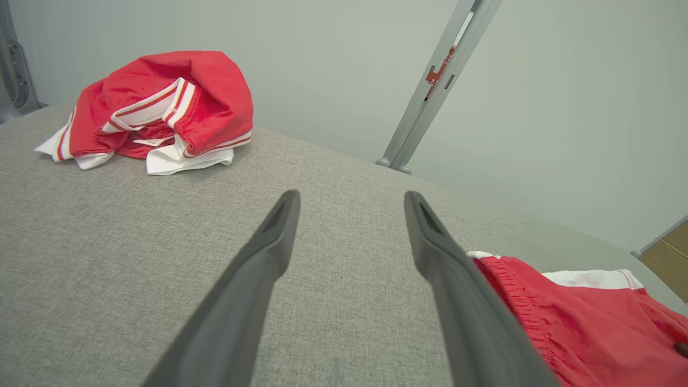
For the garment at (165, 113), the width is 18.1 centimetres.
